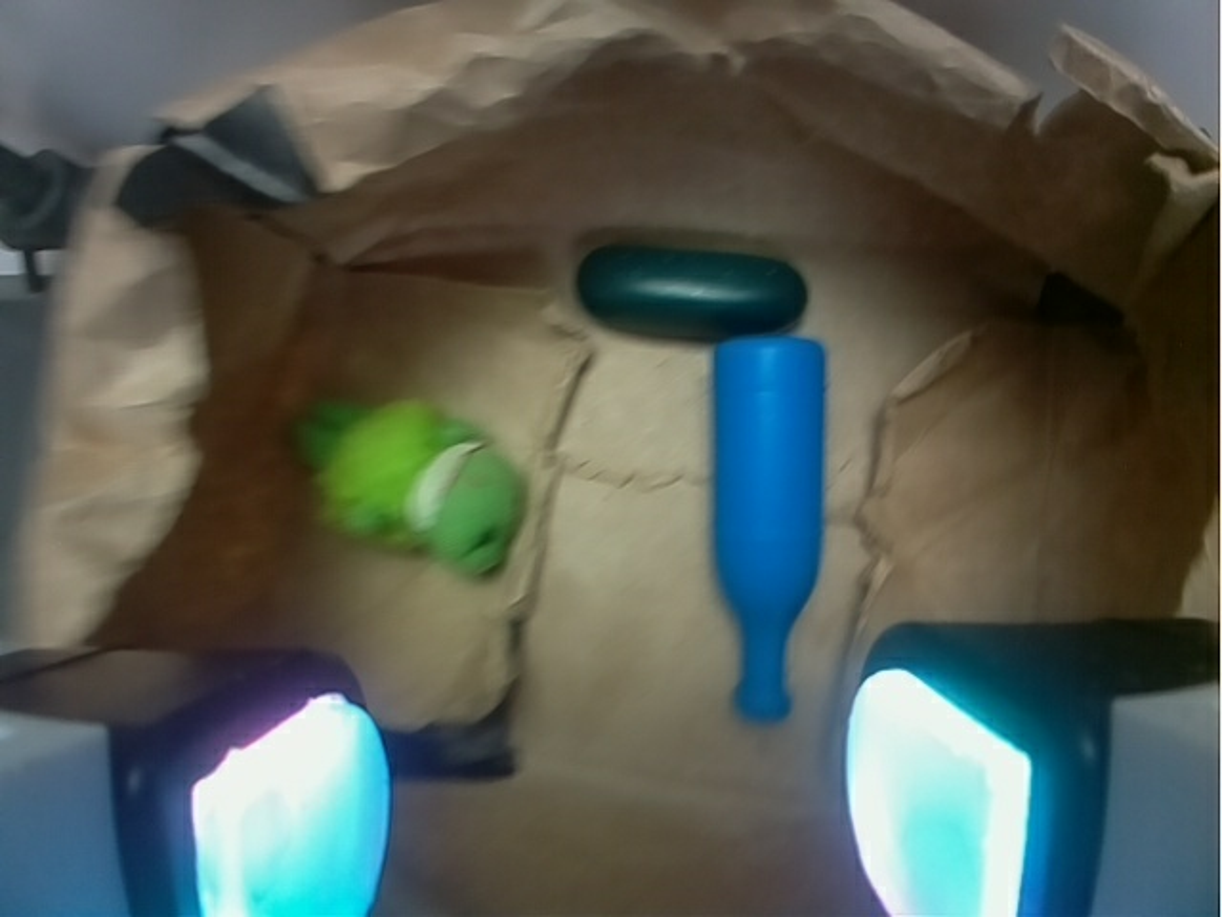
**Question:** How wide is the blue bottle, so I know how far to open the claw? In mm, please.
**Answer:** roughly 30 millimetres

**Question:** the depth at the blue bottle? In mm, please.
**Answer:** roughly 171 millimetres

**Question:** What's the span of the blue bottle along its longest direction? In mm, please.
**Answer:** roughly 110 millimetres

